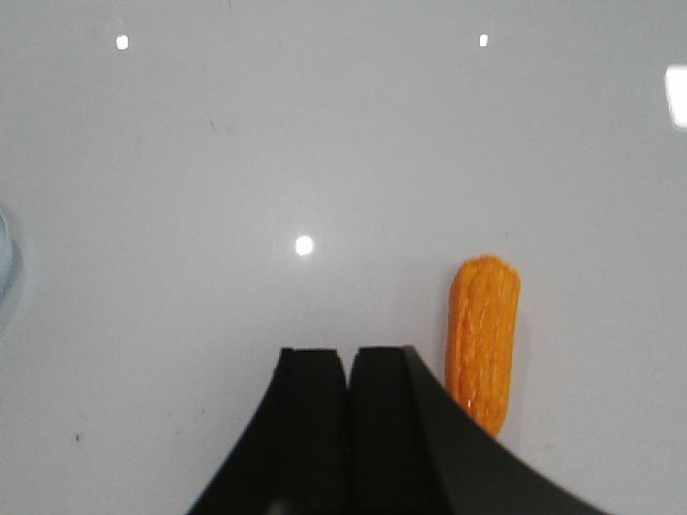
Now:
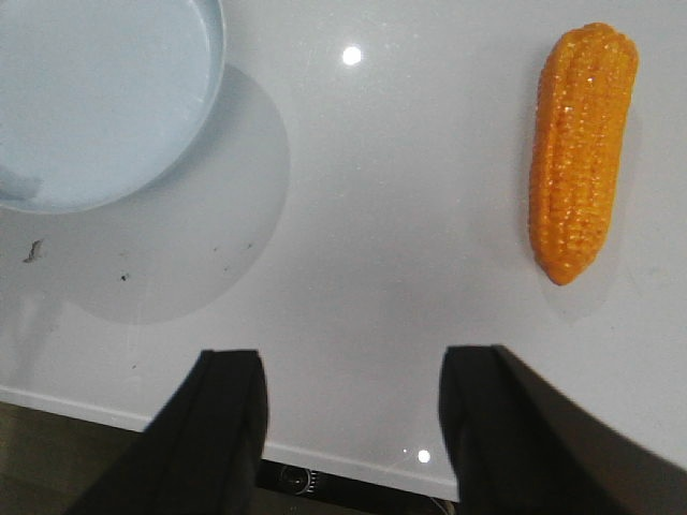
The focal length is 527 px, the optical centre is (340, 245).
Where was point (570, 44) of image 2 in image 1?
[470, 270]
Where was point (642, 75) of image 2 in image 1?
[526, 292]
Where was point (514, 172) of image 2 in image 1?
[435, 360]
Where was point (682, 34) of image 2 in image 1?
[553, 265]
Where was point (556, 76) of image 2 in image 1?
[461, 289]
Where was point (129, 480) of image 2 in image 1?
on the gripper
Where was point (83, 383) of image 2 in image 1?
out of view
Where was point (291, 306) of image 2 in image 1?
hidden
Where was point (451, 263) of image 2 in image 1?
hidden
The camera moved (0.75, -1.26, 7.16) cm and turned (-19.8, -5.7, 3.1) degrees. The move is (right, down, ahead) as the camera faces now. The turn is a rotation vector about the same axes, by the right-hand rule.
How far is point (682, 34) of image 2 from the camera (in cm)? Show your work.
Same point in image 1: (553, 265)
Lens distortion: small
Corrected for the turn = (553, 265) rotated by (19.8, 5.7, -3.1) degrees = (626, 59)
Parallax in x = 626 - 682 = -56 px
Pixels from centre = 626 - 340 = 286 px
Depth = (focal length · move right - pixels from centre · move ahead) / parallax = (527 · 0.75 - 286 · 7.16) / (-56) = (395.25 - 2047.76) / (-56) = -1652.51 / (-56) = 29.5 cm
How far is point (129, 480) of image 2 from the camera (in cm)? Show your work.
Same point in image 1: it moves with the camera, so can't triangulate
Depth ≈ 7.5 cm
